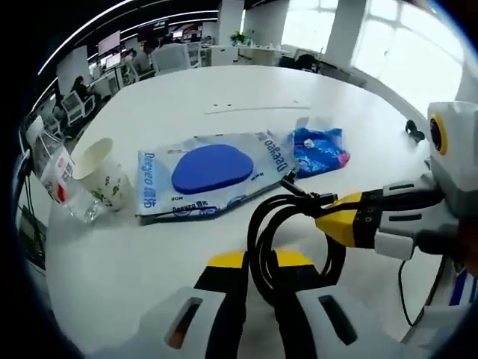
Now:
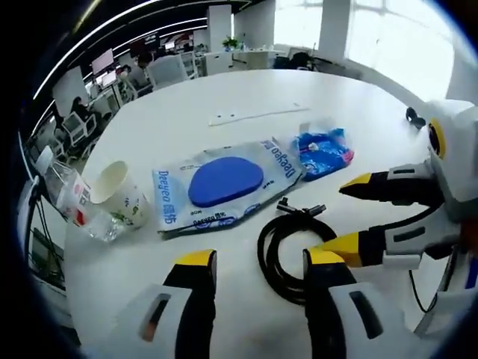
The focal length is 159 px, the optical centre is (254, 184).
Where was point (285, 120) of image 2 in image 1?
[283, 115]
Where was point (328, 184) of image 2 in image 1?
[322, 183]
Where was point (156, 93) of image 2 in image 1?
[156, 79]
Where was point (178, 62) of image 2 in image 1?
[183, 51]
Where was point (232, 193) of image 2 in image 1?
[218, 181]
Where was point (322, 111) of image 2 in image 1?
[321, 111]
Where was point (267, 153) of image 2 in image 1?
[259, 145]
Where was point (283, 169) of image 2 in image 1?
[275, 162]
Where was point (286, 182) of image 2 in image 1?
[276, 176]
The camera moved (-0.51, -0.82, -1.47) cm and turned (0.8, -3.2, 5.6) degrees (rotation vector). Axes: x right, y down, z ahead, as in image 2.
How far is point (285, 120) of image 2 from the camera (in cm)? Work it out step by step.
Same point in image 1: (283, 115)
Lens distortion: too large to triangulate
Depth ≈ 35.9 cm
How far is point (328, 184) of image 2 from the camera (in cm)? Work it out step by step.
Same point in image 1: (322, 183)
Lens distortion: too large to triangulate
Depth ≈ 23.7 cm
